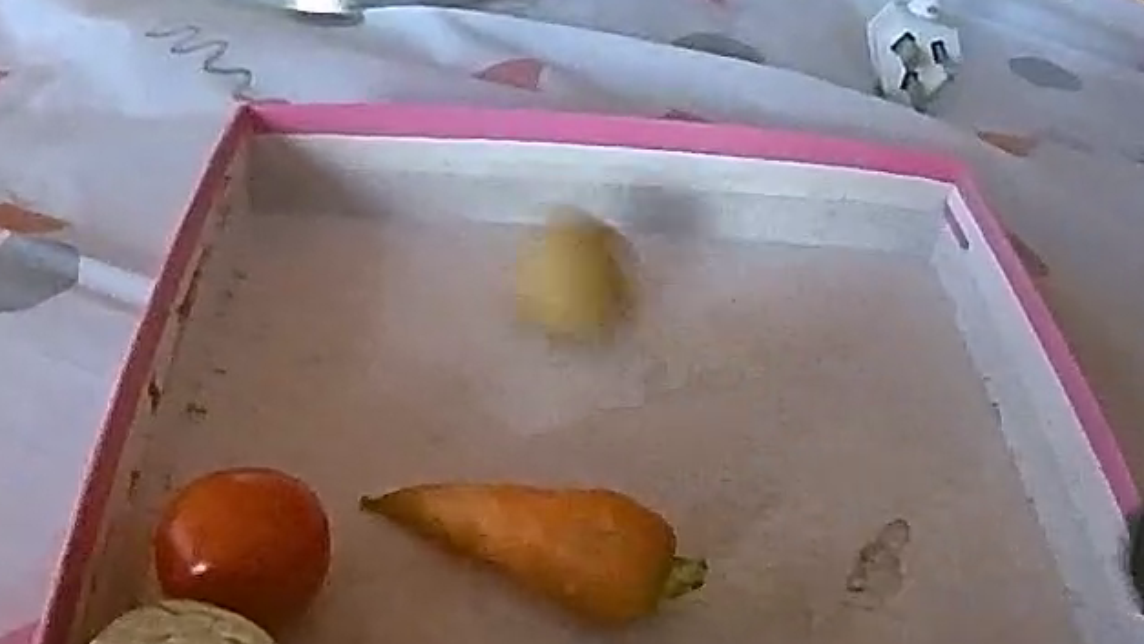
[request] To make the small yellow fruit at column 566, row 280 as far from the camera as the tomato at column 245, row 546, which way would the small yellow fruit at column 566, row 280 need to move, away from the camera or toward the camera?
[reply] Toward the camera.
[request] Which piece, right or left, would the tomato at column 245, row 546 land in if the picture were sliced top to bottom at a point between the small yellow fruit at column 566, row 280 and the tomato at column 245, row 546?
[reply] Left.
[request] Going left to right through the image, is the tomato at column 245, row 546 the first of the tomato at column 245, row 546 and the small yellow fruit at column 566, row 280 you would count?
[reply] Yes.
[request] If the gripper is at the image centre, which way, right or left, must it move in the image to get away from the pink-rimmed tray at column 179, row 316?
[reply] Right.
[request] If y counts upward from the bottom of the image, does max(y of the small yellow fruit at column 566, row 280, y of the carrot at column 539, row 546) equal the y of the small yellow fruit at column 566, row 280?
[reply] Yes.
